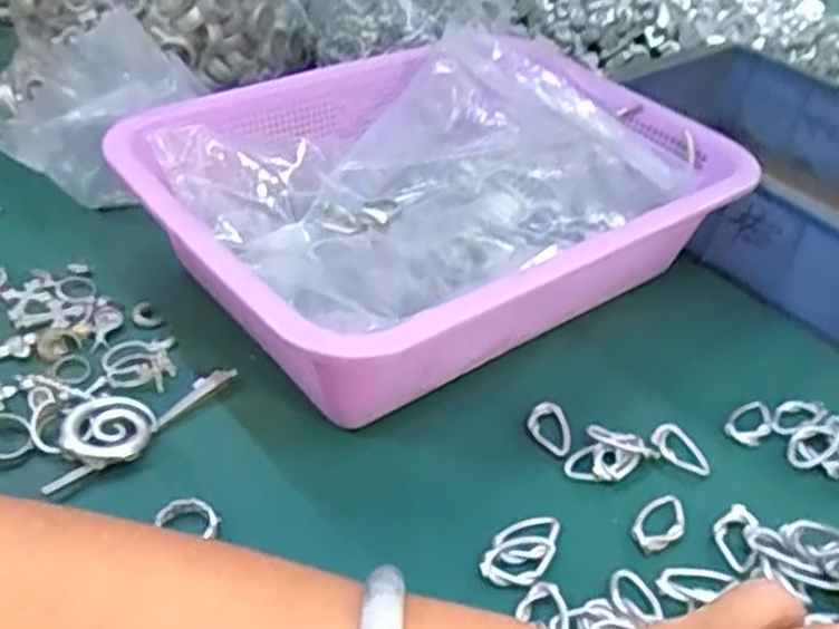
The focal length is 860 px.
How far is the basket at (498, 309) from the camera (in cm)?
47.6
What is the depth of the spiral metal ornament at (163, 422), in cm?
38.7
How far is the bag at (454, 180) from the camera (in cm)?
48.2
